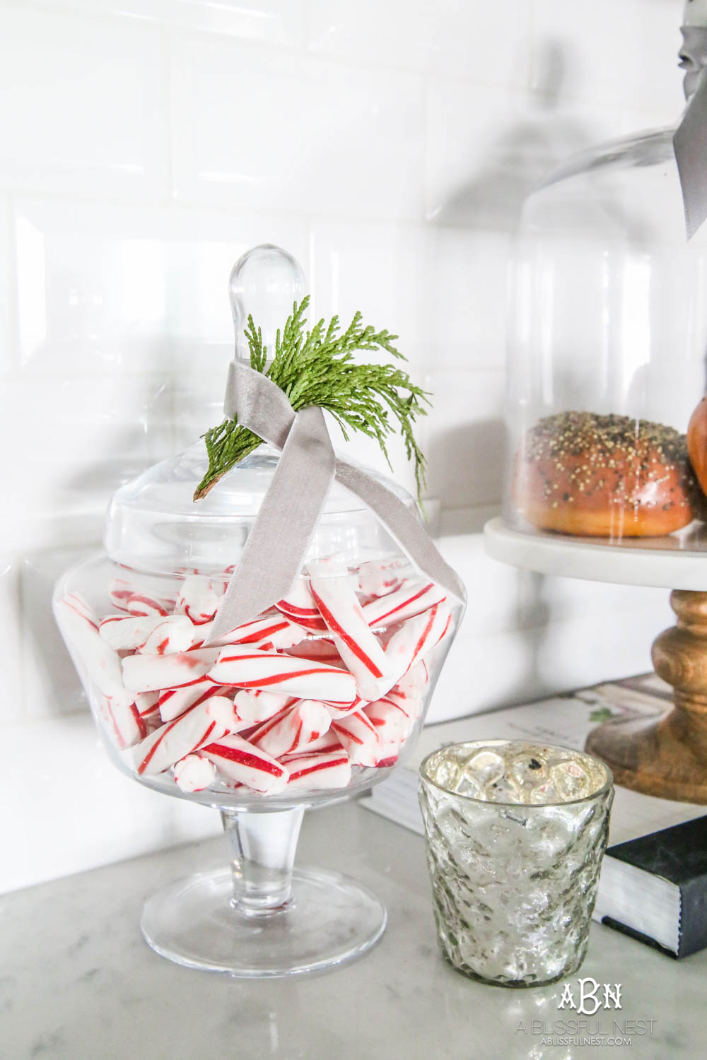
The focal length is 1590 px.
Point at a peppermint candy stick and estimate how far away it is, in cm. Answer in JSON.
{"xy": [283, 675], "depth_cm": 61.7}
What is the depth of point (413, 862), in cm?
78.2
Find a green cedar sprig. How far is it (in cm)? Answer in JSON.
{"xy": [328, 388], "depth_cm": 65.8}
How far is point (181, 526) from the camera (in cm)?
66.0
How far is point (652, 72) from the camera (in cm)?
99.2
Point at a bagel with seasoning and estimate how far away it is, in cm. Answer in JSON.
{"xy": [604, 476], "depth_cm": 79.8}
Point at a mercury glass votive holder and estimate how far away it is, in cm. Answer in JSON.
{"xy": [513, 856], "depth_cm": 63.6}
